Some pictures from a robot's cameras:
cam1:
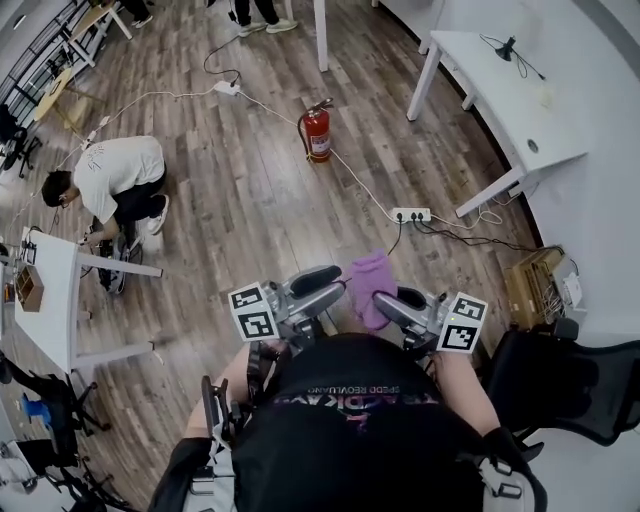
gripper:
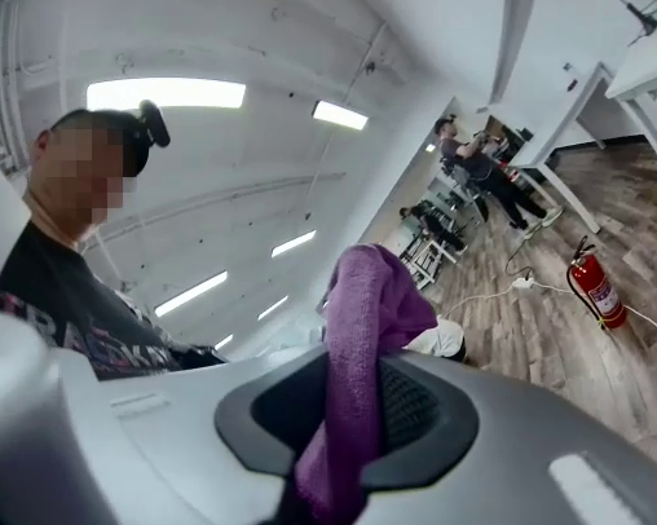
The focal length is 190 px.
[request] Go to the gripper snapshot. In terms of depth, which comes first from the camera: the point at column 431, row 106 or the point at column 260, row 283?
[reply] The point at column 431, row 106
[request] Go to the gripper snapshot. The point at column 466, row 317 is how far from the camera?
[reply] ~1.78 m
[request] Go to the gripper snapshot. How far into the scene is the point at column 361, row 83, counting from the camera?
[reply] ~2.37 m
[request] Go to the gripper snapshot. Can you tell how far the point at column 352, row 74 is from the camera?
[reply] ~2.22 m
